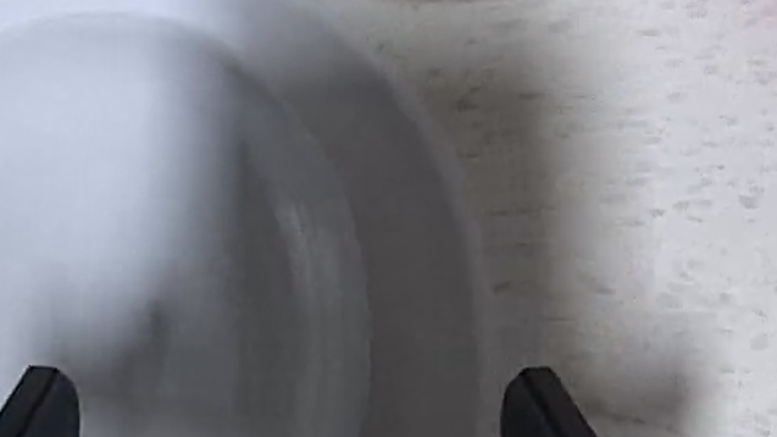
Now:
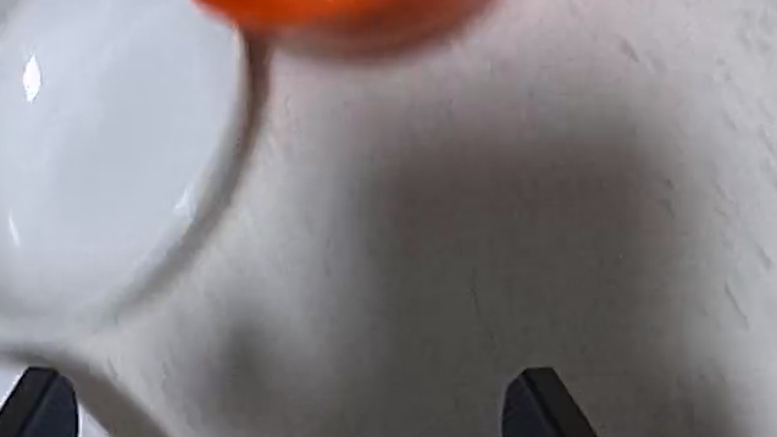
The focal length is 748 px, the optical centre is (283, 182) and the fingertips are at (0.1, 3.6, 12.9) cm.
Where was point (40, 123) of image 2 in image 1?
out of view
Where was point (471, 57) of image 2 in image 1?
out of view
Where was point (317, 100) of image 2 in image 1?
out of view
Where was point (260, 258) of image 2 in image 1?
[639, 16]
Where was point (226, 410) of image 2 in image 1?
[530, 148]
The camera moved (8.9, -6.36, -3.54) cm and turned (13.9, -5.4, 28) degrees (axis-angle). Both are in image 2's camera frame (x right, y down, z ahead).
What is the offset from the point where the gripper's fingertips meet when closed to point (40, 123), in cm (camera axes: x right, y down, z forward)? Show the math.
Match in image 1: out of view, so can't triangulate
Depth ~ 27.5 cm
Right of the camera ~ -9.3 cm
Down from the camera ~ -2.2 cm
From the fingertips = (right, down, depth) - fingertips = (-9.3, -2.2, 27.5) - (0.1, 3.6, 12.9) = (-9.4, -5.8, 14.6) cm
Is that point where the fingertips would close? no
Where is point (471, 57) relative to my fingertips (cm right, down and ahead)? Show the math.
Match in image 1: out of view, so can't triangulate
Depth ~ 18.3 cm
Right of the camera = (x - centre x) * depth / focal length = (471 - 283) * 18.3 / 748 = 4.6 cm
Down from the camera = (y - centre y) * depth / focal length = (57 - 182) * 18.3 / 748 = -3.1 cm
From the fingertips = (right, down, depth) - fingertips = (4.6, -3.1, 18.3) - (0.1, 3.6, 12.9) = (4.5, -6.7, 5.4) cm
Is that point where the fingertips would close? no
